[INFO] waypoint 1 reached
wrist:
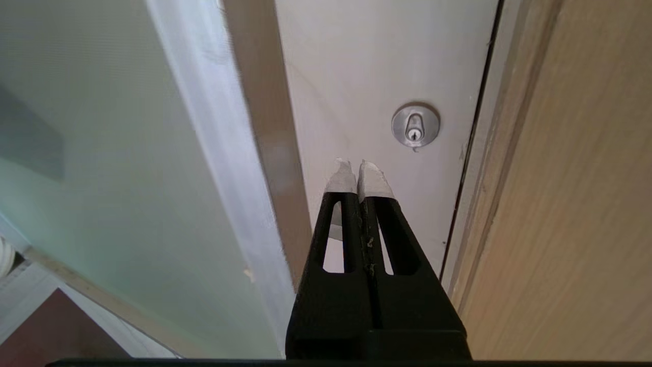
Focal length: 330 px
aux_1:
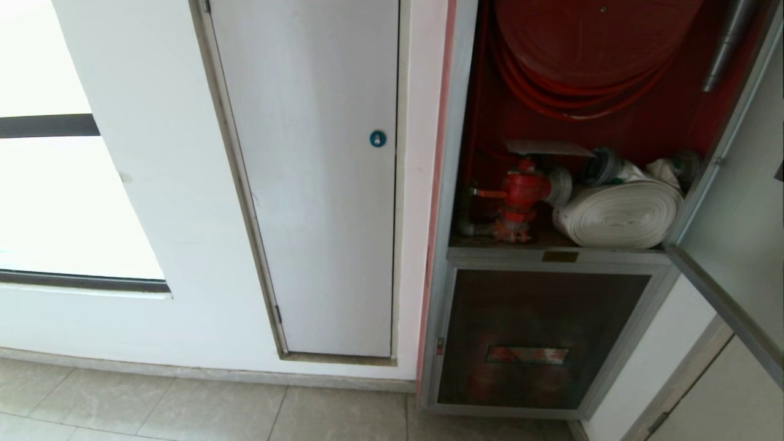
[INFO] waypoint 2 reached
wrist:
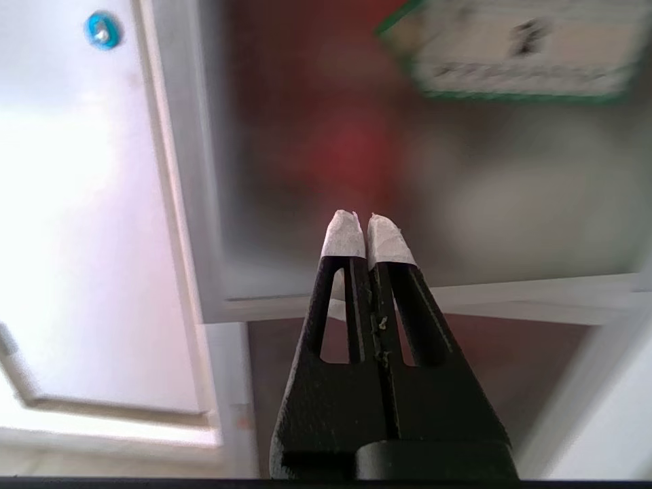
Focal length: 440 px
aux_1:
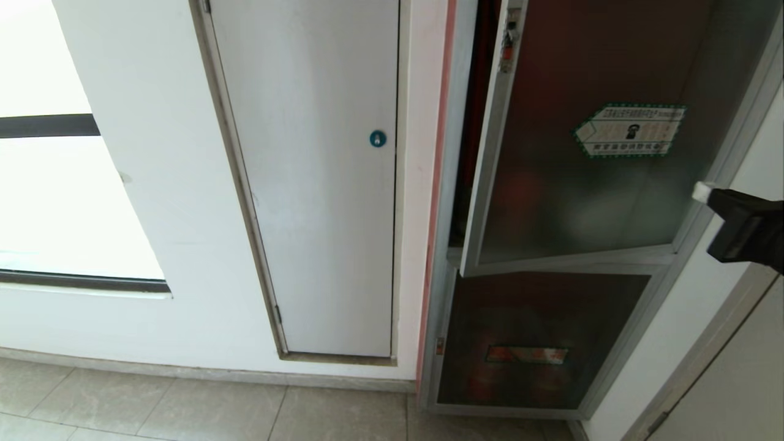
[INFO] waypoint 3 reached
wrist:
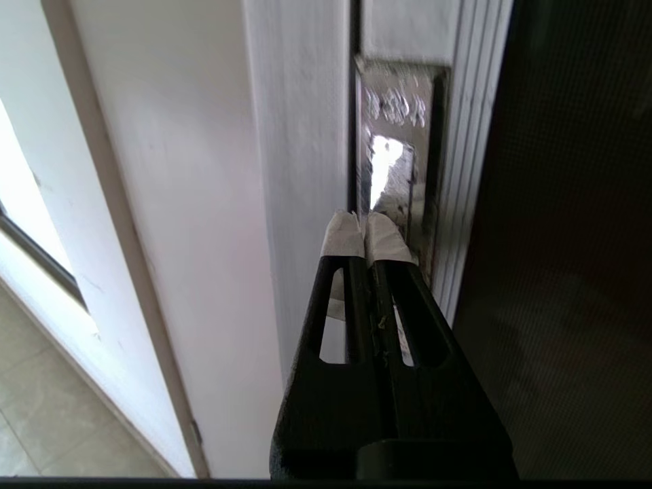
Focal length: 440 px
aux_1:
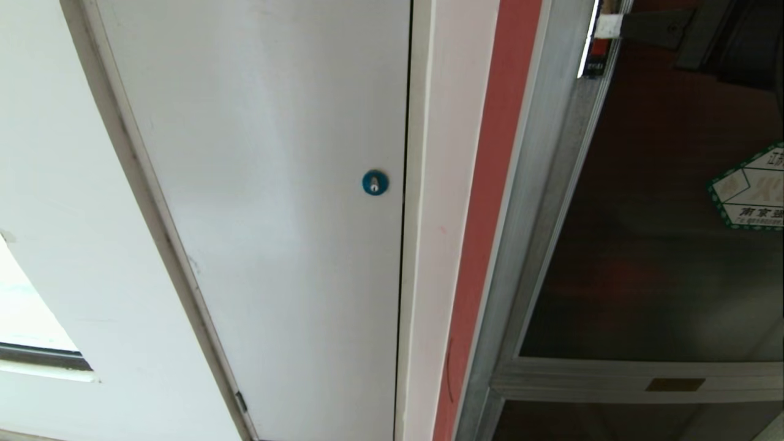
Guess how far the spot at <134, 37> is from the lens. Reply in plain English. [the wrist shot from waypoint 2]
Roughly 26.7 inches.
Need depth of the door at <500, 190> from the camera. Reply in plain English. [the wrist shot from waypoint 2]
The depth is 18.6 inches.
